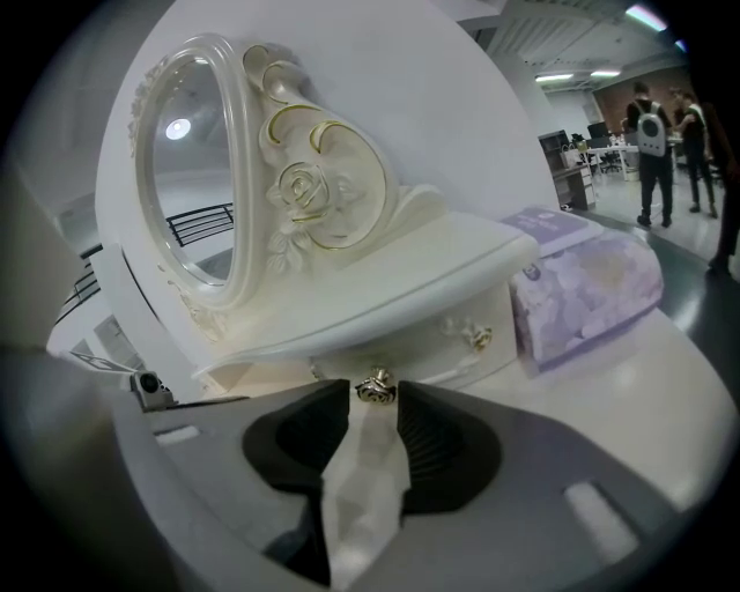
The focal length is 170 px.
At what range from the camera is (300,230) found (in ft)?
0.65

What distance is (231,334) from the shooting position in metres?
0.38

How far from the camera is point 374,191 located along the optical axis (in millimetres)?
158

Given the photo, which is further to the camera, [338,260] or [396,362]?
[338,260]

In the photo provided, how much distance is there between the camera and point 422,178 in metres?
0.16

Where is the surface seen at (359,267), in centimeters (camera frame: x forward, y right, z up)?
(19.6, -1.5, 3.2)

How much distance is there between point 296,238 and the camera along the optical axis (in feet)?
0.68

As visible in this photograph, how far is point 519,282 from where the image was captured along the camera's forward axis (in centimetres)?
8.1

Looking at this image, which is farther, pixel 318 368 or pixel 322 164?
pixel 322 164

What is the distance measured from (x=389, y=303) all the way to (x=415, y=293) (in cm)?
1.1

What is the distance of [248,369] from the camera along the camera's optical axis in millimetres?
377

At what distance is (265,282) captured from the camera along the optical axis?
0.26m

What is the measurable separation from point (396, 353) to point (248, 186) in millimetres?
248

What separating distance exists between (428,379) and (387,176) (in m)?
0.17

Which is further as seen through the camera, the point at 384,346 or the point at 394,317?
the point at 384,346

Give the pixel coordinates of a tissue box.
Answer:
(583, 287)

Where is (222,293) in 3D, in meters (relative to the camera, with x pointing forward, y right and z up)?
(0.285, -0.297, 0.005)

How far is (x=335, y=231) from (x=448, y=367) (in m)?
0.17
